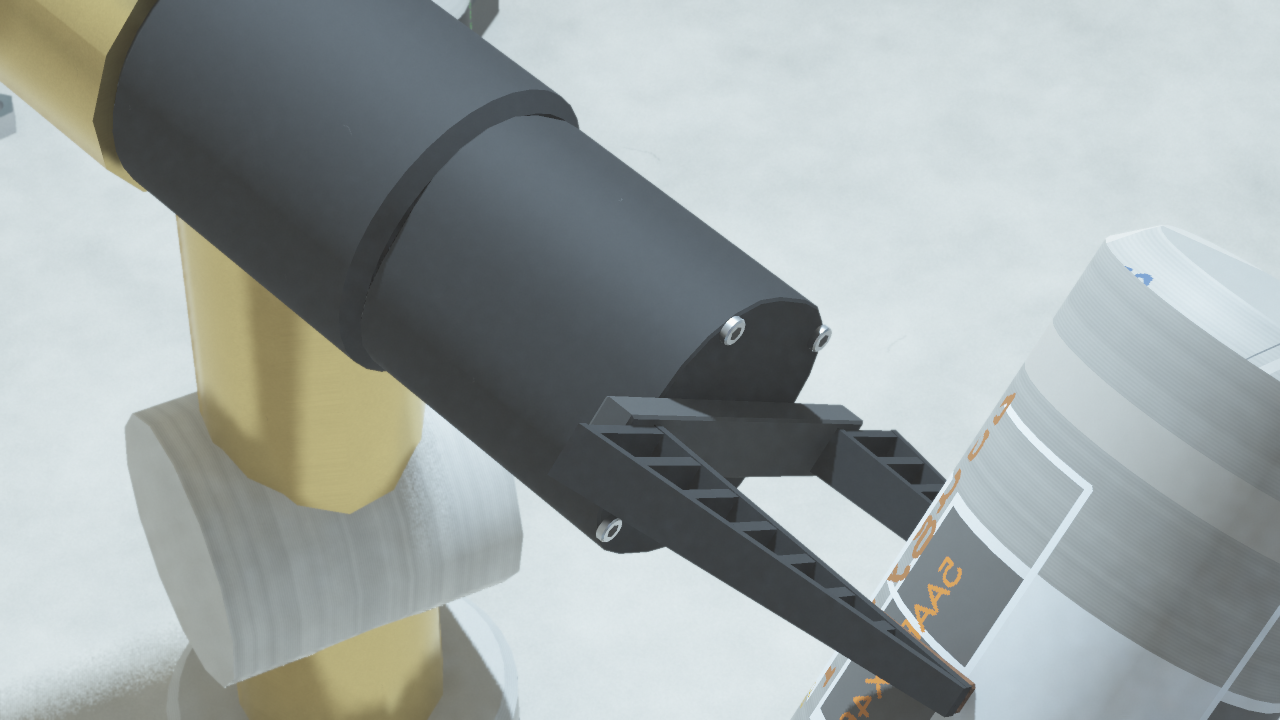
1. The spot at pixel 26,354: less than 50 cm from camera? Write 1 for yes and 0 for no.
0
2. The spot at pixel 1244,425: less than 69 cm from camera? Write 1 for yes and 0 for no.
1
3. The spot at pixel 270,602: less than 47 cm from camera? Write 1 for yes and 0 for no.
0
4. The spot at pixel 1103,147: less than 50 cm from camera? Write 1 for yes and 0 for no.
0
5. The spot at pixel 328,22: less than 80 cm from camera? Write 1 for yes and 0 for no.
1
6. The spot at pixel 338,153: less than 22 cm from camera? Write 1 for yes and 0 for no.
0
